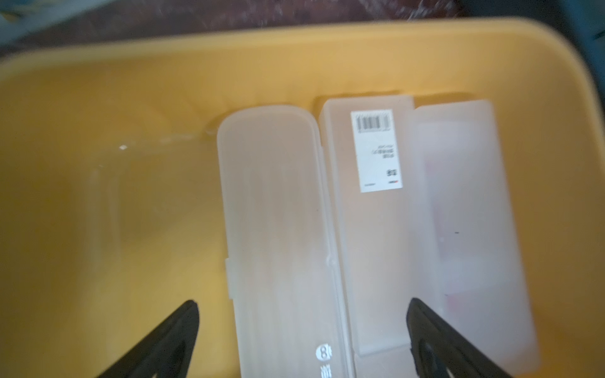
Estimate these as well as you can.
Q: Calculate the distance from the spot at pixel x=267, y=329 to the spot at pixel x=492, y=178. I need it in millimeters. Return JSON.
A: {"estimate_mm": 199}
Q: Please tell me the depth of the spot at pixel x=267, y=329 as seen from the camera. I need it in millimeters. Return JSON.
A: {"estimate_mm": 142}
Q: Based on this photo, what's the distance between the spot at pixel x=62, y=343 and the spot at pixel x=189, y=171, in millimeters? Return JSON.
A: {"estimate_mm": 117}
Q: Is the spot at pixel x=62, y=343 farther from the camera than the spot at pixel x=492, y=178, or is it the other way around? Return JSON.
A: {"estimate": "spot at pixel x=492, y=178"}
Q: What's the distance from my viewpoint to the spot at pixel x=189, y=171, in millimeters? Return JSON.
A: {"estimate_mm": 162}
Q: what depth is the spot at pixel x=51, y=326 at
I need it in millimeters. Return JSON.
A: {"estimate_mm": 119}
